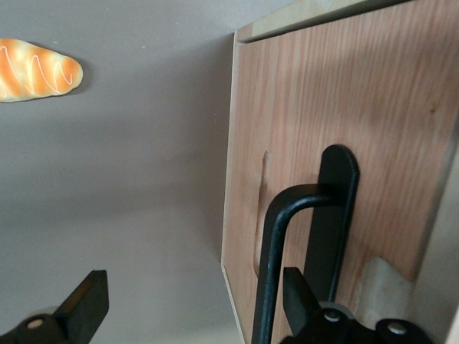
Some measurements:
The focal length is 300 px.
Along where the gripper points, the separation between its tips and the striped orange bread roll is 16.2 cm.
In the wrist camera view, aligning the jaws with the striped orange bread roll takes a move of 19.8 cm to the left and 12.3 cm up.
